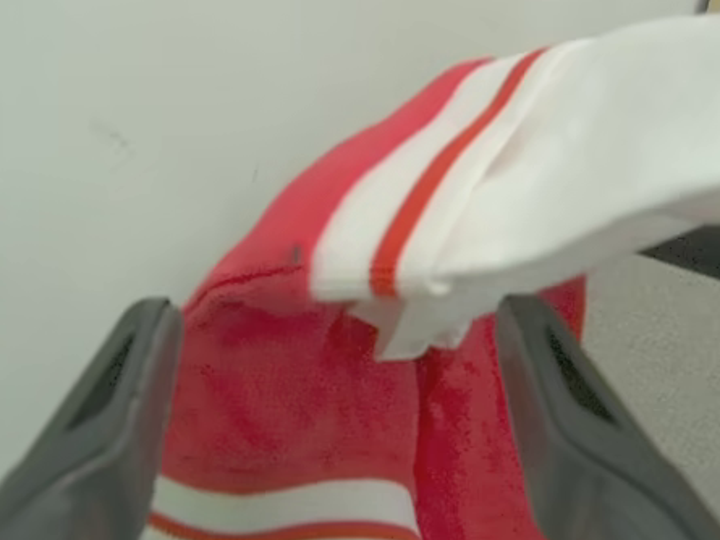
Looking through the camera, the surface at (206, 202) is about 76.3 centimetres away.
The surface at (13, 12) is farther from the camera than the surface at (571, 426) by 46.8 centimetres.
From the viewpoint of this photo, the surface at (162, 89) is 67.6 centimetres away.
